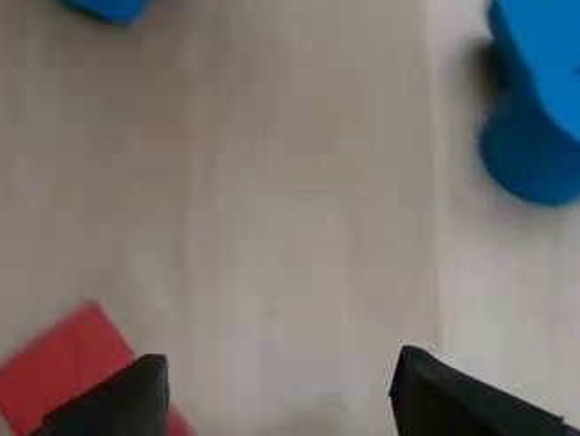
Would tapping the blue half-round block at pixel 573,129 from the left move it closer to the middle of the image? no
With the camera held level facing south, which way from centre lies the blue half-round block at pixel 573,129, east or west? west
